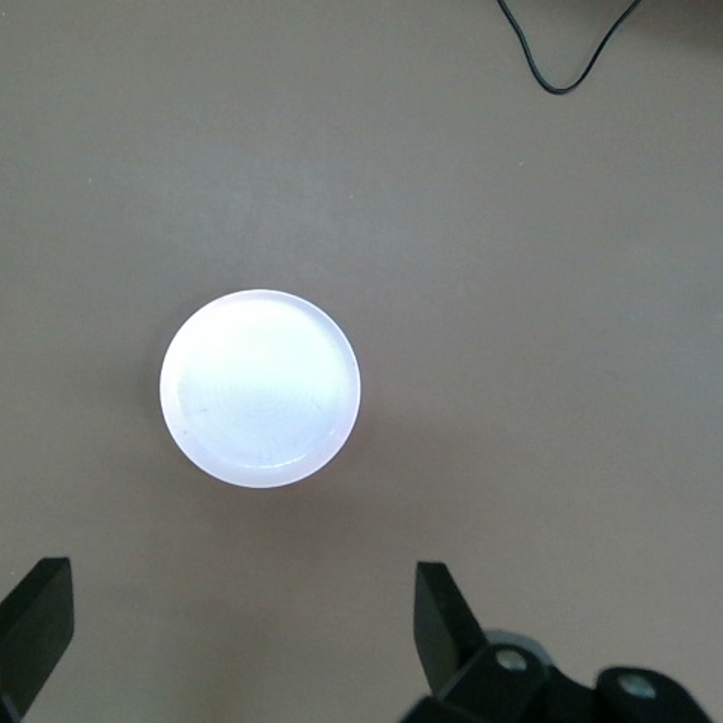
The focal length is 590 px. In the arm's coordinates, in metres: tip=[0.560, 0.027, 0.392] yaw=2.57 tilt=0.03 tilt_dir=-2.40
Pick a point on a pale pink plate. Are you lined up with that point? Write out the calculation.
Pale pink plate: at (259, 387)
Where the gripper would land: (270, 391)
Offset right in the picture ≈ -0.009 m
Offset up in the picture ≈ 0.003 m
Picture right, in the arm's axes = (cos(yaw), sin(yaw)) = (cos(2.57), sin(2.57)) = (-0.841, 0.541)
Picture up, in the arm's axes = (-sin(yaw), cos(yaw)) = (-0.541, -0.841)
Move = offset right × picture right + offset up × picture up = -0.009 × (-0.841, 0.541) + 0.003 × (-0.541, -0.841) = (0.006, -0.007) m
Target = tip + move = (0.560, 0.027) + (0.006, -0.007) = (0.566, 0.020) m
Distance to move = √(0.006² + (-0.007)²) = 0.009 m
Lined up (within 0.02 m)? 0.009 < 0.02, so yes
